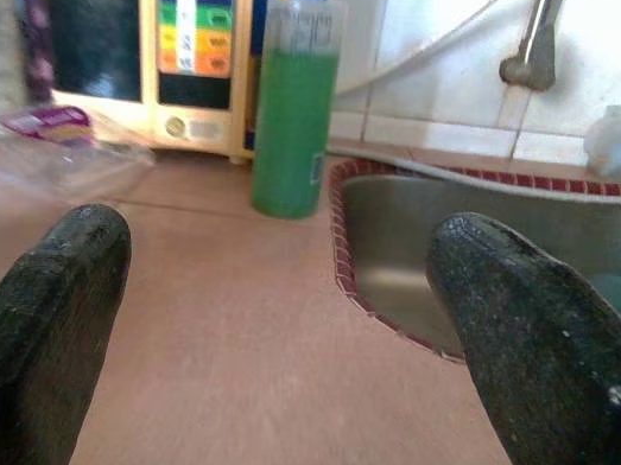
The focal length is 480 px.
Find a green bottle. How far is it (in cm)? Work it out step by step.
Pixel: (295, 113)
Opposite edges: (261, 74), (334, 85)
Span in pixels = √((334 - 261)² + (85 - 74)²) = 74 px
True span ≈ 5.4 cm
Distance from the camera = focal length · true span / span in pixels = 480 · 5.4 / 74 = 35.0 cm
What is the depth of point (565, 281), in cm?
7.1
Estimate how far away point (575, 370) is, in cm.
6.1
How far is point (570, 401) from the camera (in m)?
0.062
